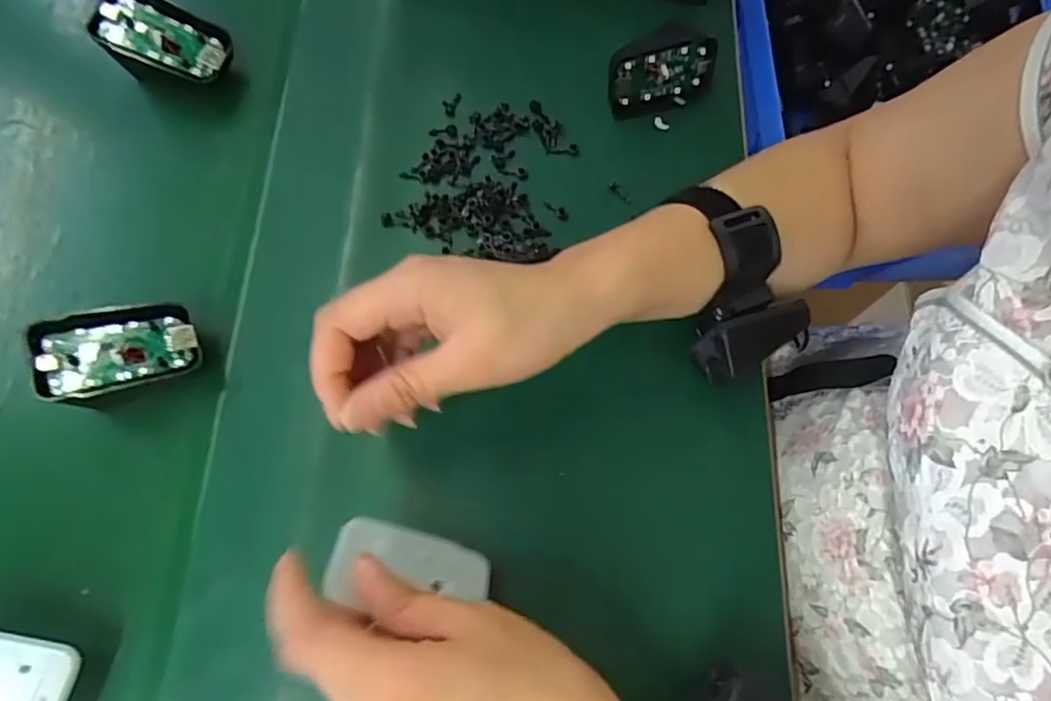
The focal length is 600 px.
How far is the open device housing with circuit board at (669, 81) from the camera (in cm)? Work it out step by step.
Opposite edges: (608, 86), (714, 66)
Physical span: about 7.2 cm
Span in pixels = sqrt((714 - 608)^2 + (86 - 66)^2) = 108 px
Distance = focal length * physical span / span in pixels = 600 * 7.2 / 108 = 40.0 cm
